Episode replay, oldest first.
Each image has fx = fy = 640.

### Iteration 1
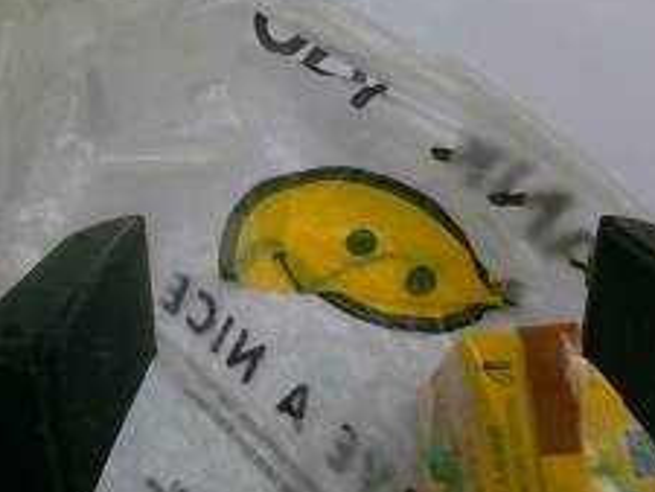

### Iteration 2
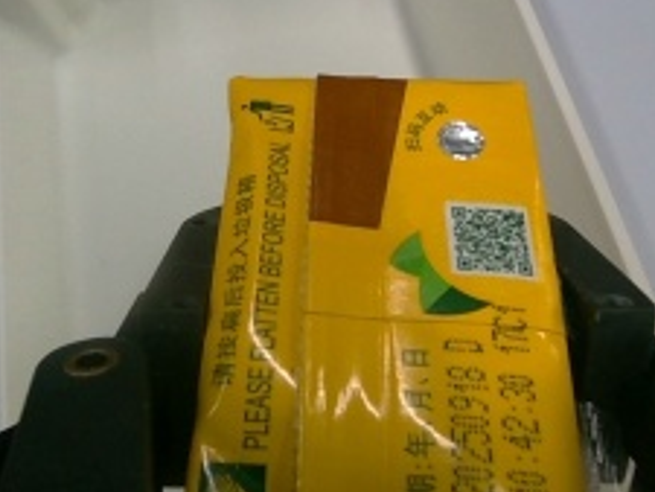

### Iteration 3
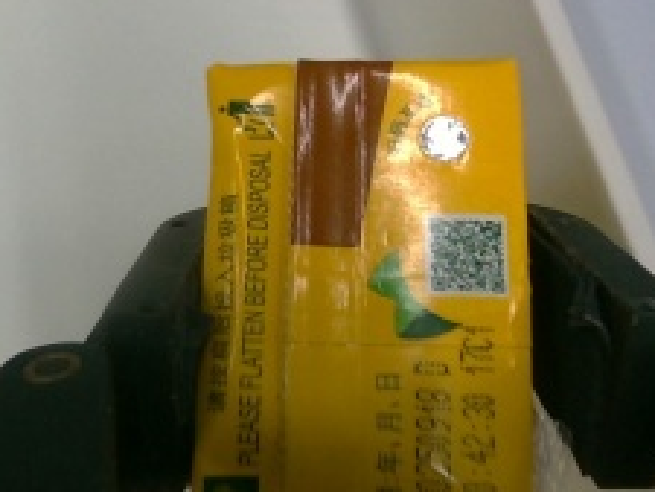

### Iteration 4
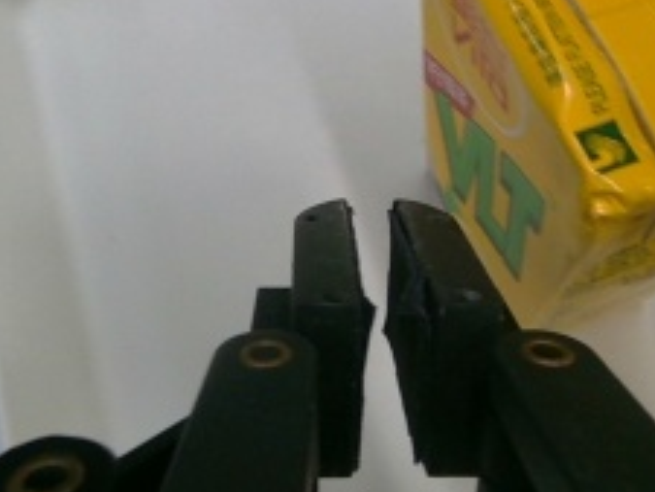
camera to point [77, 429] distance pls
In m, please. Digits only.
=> 0.182
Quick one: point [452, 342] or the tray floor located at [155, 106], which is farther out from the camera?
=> tray floor located at [155, 106]
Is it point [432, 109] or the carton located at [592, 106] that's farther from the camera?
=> point [432, 109]
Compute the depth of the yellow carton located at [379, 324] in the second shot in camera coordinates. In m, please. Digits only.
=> 0.074
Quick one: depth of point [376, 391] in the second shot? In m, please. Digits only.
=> 0.071
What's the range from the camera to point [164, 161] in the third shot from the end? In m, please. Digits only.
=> 0.284
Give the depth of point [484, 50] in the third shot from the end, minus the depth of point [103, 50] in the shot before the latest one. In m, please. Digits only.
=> 0.051
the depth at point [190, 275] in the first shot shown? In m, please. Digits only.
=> 0.241
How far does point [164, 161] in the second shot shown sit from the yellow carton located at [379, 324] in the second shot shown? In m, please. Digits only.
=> 0.229
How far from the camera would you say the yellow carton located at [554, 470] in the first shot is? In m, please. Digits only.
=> 0.115
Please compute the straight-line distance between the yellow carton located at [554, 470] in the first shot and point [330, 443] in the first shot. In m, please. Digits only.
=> 0.117
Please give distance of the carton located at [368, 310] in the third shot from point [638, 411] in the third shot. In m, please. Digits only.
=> 0.033
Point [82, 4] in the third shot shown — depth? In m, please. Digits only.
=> 0.201
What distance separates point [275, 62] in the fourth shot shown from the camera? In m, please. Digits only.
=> 0.222
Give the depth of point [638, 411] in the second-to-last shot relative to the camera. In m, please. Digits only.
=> 0.073
